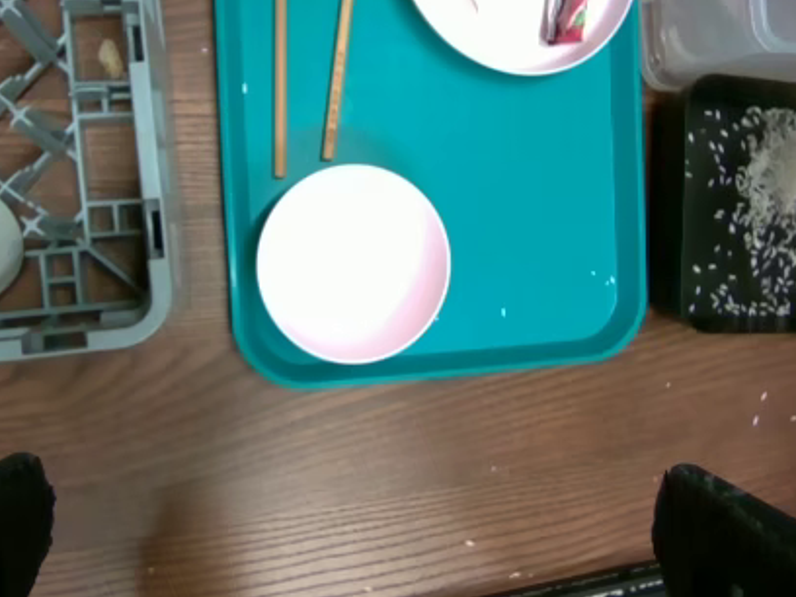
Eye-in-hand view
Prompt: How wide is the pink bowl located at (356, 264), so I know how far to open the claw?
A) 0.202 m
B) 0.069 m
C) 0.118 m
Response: C

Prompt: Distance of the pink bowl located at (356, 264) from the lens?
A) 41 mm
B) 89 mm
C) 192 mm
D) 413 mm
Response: D

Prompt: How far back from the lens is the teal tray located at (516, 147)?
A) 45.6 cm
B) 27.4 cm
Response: A

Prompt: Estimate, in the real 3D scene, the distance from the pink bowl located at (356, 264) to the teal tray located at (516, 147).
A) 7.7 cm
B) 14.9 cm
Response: B

